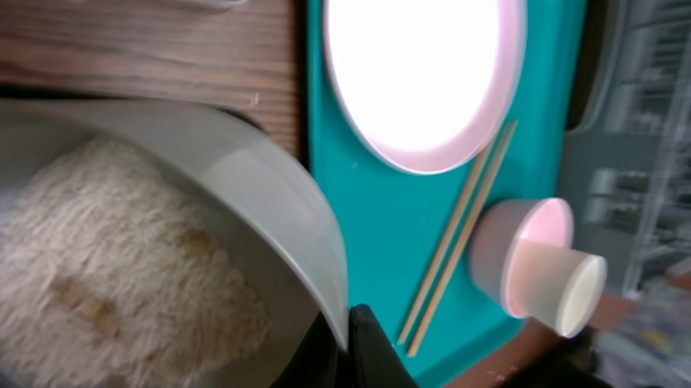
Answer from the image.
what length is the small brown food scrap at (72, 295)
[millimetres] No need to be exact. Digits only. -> 25
